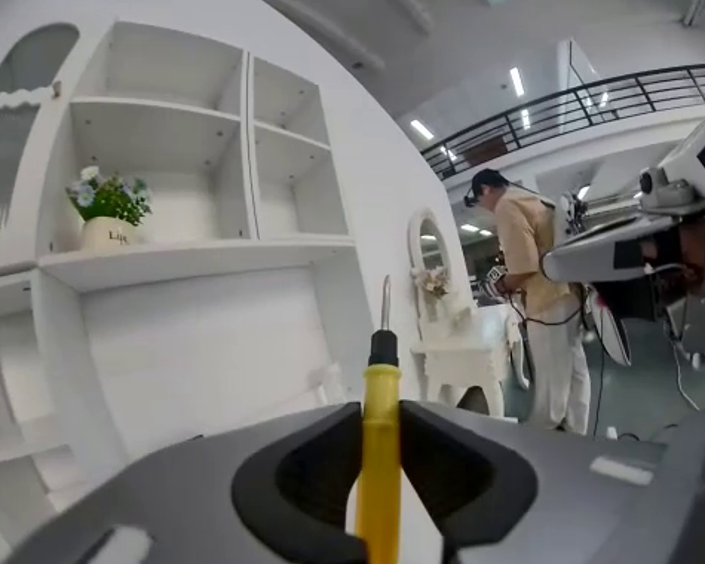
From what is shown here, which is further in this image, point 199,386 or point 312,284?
point 312,284

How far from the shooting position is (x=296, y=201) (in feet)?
2.685

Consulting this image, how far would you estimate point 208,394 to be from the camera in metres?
0.511

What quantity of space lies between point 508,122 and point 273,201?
16.697 feet

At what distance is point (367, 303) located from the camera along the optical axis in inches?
25.66

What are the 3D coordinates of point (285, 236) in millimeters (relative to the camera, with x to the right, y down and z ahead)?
(-153, -104, 507)

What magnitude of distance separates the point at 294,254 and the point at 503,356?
1.150 metres

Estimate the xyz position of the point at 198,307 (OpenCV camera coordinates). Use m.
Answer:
(-0.416, 0.065, 0.549)

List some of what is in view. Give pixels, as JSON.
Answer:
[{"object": "handle", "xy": [379, 466]}]

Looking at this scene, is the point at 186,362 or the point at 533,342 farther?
the point at 533,342

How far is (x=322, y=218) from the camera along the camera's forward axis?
0.722m

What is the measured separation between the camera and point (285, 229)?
0.789 metres

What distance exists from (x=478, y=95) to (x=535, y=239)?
5480 millimetres

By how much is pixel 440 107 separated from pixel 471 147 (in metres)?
1.584

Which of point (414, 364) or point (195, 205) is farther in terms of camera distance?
point (414, 364)

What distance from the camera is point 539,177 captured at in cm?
303.0

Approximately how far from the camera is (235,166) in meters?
0.485

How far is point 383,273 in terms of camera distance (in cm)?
115.6
